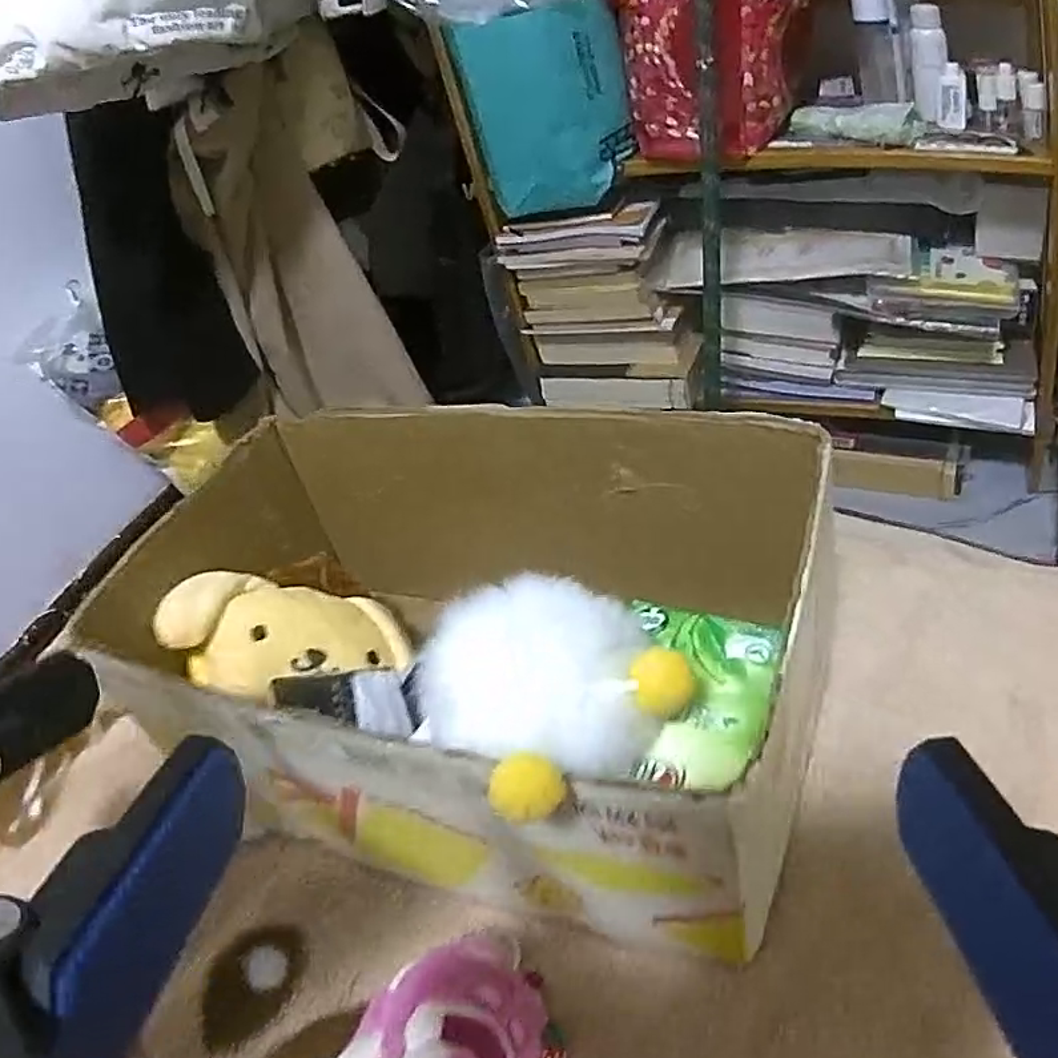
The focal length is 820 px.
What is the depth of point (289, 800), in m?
0.27
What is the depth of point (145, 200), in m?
0.85
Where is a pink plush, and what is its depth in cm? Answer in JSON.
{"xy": [445, 1050], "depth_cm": 17.8}
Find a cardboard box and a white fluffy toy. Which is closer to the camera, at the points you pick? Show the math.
Cardboard box: at (696, 510), depth ≈ 30.2 cm
White fluffy toy: at (542, 678), depth ≈ 18.9 cm
Comparison: 18.9 < 30.2
Closer to the camera: white fluffy toy
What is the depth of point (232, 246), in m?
0.95
